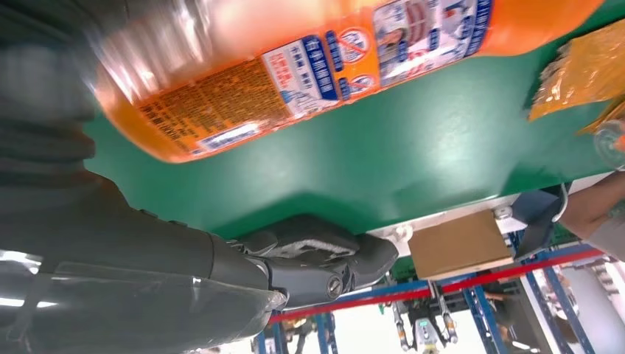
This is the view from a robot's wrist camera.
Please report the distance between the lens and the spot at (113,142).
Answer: 27.6 cm.
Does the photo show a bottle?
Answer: Yes.
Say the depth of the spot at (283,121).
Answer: 16.8 cm.
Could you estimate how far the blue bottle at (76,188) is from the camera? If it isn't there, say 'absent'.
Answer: absent
